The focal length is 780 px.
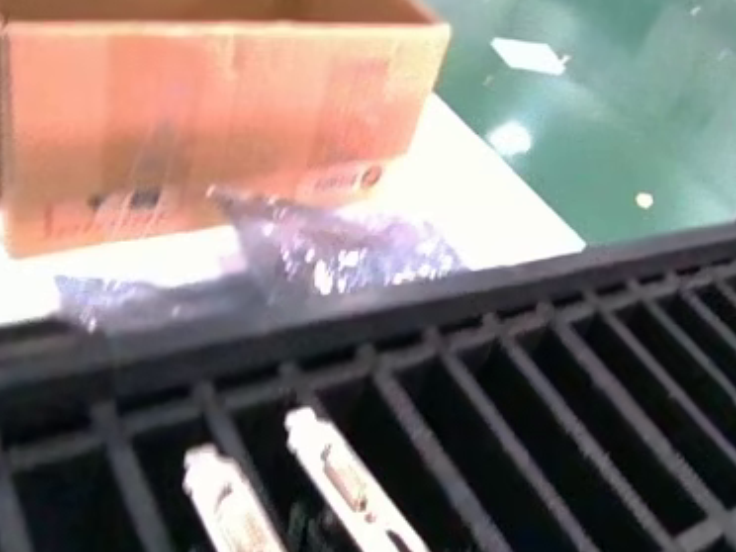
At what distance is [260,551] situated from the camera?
24.7cm

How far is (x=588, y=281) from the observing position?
1.416 feet

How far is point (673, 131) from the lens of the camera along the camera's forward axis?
9.124 feet

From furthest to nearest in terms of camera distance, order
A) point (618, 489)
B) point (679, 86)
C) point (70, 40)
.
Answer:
1. point (679, 86)
2. point (70, 40)
3. point (618, 489)

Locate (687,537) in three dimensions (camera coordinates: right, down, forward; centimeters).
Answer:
(13.9, 11.4, 32.2)

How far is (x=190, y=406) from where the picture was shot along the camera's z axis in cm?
31.0

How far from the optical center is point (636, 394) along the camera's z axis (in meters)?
0.411

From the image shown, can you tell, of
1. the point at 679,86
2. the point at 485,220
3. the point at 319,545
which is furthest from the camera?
the point at 679,86

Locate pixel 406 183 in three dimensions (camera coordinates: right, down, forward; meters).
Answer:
(0.036, -0.083, 0.700)

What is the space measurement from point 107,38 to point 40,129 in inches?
2.58

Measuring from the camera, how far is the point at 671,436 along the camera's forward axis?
39.3 cm

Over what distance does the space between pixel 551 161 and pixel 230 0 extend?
5.794ft

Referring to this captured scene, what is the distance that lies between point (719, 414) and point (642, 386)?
0.158 ft

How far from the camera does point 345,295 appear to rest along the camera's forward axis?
13.93 inches

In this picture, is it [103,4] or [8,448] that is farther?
[103,4]

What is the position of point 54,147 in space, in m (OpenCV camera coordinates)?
(-0.180, -0.074, 0.473)

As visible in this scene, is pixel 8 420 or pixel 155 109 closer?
pixel 8 420

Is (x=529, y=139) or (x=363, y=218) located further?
(x=529, y=139)

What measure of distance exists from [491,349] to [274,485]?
0.131 meters

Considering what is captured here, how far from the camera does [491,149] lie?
230.1 cm

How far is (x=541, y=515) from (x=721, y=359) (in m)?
0.193

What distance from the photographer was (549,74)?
9.278 ft

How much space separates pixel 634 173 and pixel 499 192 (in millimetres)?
1890
